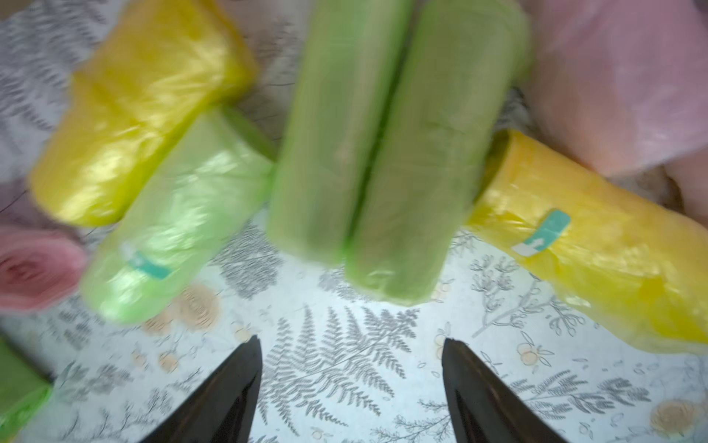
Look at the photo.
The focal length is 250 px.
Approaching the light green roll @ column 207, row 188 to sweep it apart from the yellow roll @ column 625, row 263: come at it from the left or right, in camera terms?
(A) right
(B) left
(A)
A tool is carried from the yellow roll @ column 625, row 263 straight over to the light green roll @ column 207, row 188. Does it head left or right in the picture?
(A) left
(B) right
(A)
